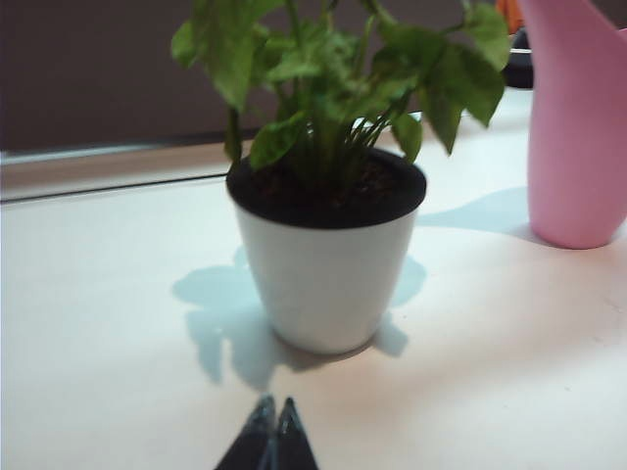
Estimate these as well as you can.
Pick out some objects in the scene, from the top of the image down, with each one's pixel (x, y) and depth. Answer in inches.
- black object: [518, 72]; 41.2 in
- pink plastic vase: [577, 171]; 16.3 in
- potted green plant: [327, 195]; 11.2 in

